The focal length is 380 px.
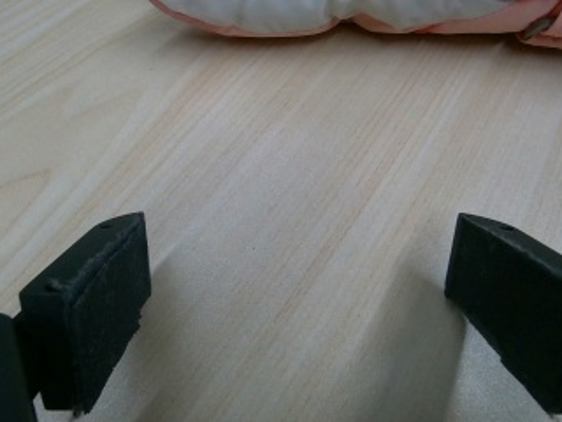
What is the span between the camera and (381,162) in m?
0.124

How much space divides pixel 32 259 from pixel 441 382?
0.372 feet

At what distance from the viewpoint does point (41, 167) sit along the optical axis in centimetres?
11.8

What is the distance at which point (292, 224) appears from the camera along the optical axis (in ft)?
0.370

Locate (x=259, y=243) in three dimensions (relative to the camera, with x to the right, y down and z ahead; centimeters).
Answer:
(-0.6, 0.9, 10.9)

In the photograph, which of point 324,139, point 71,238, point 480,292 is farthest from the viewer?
point 324,139

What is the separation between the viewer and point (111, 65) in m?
0.141

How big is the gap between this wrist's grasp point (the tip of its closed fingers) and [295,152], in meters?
0.029

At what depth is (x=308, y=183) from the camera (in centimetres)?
11.9

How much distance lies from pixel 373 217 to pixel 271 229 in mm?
31

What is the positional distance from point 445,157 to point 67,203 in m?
0.120

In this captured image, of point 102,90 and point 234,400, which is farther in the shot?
point 102,90

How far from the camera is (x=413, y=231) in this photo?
0.372 feet

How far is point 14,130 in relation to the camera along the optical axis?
125 millimetres

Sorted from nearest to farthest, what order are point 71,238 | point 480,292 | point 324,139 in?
point 480,292, point 71,238, point 324,139

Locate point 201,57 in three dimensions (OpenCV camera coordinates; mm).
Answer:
(-31, -59, 144)

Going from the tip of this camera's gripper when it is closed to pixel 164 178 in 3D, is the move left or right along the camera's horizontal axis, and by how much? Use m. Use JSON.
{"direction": "left", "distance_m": 0.042}

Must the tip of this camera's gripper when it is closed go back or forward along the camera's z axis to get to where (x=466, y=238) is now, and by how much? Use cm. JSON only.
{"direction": "back", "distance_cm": 2.9}

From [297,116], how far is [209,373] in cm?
8.5

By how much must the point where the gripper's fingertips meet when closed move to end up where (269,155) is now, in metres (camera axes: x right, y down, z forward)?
(-0.009, -0.025, 0.010)

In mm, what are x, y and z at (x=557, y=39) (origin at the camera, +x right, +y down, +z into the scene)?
(101, -62, 142)

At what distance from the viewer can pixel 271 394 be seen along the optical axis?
0.091m

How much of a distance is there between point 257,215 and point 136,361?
0.166ft

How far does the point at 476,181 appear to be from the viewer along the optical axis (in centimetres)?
12.2

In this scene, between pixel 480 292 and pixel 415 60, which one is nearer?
pixel 480 292
